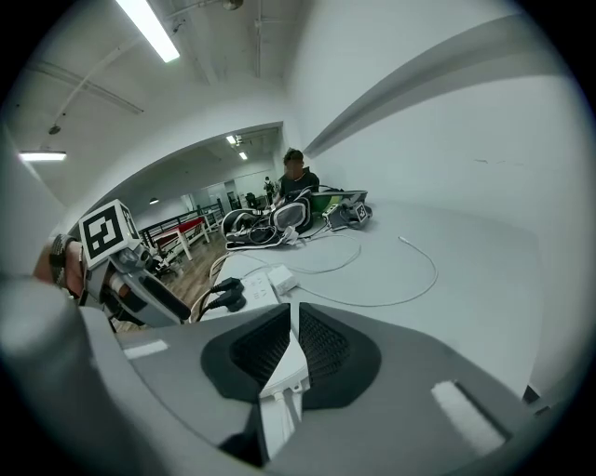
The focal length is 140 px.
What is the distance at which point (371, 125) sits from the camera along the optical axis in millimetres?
883

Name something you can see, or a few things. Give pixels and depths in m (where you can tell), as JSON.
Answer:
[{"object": "white charger", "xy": [284, 371]}, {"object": "power strip", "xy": [248, 284], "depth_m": 0.275}, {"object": "seated person", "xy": [295, 182]}, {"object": "thin white cable", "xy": [435, 277]}]

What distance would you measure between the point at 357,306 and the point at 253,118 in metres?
3.01

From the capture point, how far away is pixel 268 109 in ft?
6.59

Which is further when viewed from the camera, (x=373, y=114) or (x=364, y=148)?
(x=364, y=148)

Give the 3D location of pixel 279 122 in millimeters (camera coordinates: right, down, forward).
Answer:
(-363, -2117, 2182)

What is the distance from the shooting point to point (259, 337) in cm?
6.4

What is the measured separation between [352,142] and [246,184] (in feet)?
14.54

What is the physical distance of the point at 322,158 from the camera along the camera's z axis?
198.0cm

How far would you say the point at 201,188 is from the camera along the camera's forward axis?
4336 millimetres

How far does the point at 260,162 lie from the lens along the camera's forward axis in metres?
4.61

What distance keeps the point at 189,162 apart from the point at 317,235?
19.010 ft

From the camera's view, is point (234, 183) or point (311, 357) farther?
point (234, 183)

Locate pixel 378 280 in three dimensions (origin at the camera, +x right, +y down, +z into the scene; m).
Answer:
(0.158, 0.089, 0.251)

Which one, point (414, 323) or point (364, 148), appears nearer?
point (414, 323)

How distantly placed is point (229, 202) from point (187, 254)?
9.072ft

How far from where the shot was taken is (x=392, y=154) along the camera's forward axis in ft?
2.67

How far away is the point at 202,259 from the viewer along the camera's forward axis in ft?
8.18
